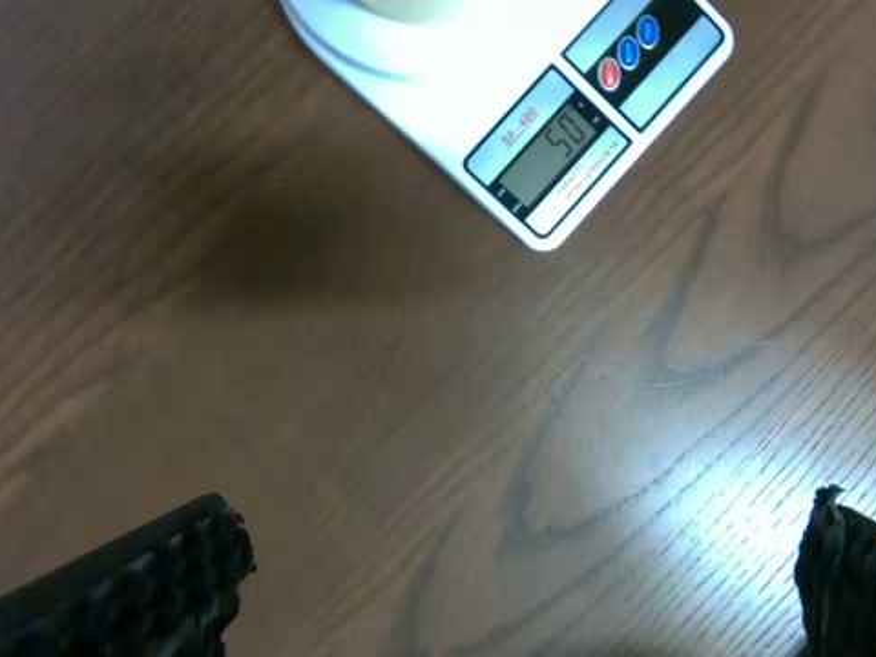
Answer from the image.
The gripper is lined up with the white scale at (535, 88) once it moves 0.005m right and 0.051m up.
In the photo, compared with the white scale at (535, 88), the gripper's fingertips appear lower.
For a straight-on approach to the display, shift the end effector 0.013m right and 0.022m up.
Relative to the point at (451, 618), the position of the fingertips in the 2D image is higher.
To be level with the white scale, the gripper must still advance 0.240m.
